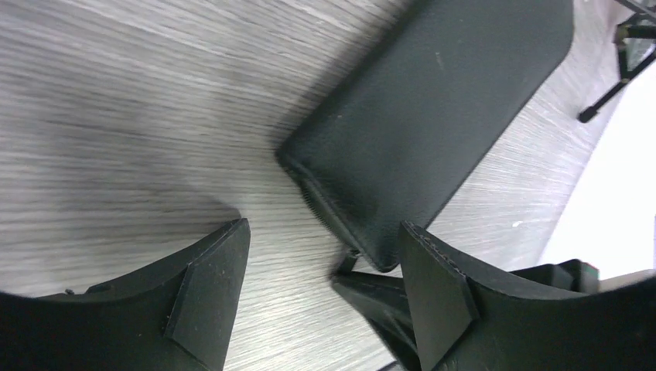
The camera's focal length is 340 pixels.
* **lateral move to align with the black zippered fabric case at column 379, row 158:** Right: 30 millimetres.
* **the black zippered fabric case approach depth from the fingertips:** 39 millimetres.
